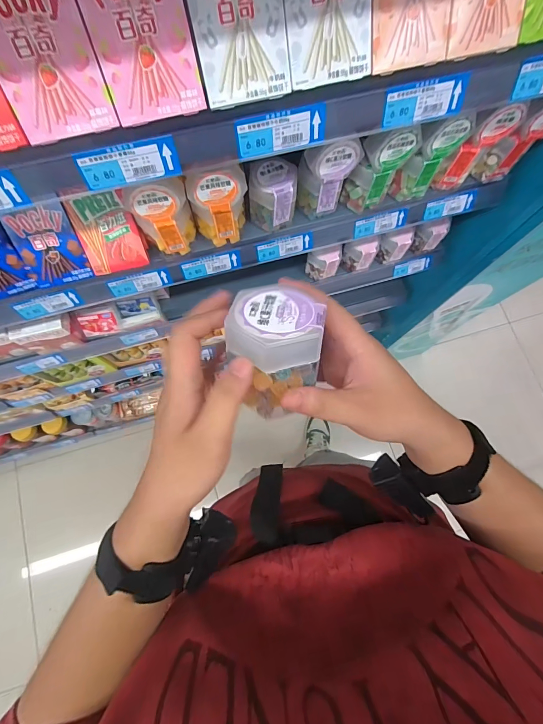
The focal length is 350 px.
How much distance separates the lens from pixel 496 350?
67.39 inches

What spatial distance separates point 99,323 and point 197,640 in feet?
2.072

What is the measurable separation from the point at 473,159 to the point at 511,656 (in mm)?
635

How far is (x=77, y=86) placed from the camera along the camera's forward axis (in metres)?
0.307

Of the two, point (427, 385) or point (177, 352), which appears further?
point (427, 385)

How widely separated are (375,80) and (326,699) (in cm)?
52.9

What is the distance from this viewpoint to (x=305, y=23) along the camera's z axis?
31.7 cm

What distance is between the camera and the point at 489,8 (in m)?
0.349

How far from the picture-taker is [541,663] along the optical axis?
20.4cm

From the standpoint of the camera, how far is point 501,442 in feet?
5.705

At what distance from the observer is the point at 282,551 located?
1.057ft

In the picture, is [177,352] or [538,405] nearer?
[177,352]

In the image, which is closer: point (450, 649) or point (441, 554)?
point (450, 649)

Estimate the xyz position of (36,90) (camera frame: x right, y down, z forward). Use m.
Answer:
(-0.205, -0.237, 0.302)

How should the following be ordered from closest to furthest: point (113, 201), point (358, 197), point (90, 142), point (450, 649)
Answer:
1. point (450, 649)
2. point (90, 142)
3. point (113, 201)
4. point (358, 197)

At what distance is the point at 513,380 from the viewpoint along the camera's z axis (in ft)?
5.567

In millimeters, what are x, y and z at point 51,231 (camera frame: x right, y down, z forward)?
(-311, -185, 488)

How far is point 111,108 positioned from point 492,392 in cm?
192.4

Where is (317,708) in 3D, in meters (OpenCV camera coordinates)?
(0.027, 0.205, 0.205)

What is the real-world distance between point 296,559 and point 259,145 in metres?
0.426

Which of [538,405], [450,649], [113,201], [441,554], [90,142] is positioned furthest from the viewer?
[538,405]

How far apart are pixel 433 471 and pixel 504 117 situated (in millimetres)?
517

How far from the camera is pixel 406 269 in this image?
850 millimetres
